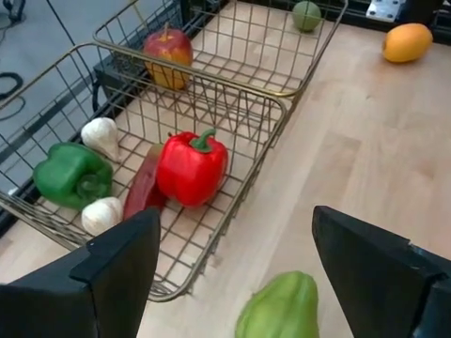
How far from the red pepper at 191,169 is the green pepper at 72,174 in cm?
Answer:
13.1 centimeters
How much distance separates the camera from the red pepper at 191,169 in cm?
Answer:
32.6 centimeters
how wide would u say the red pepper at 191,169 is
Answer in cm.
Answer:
7.6 centimeters
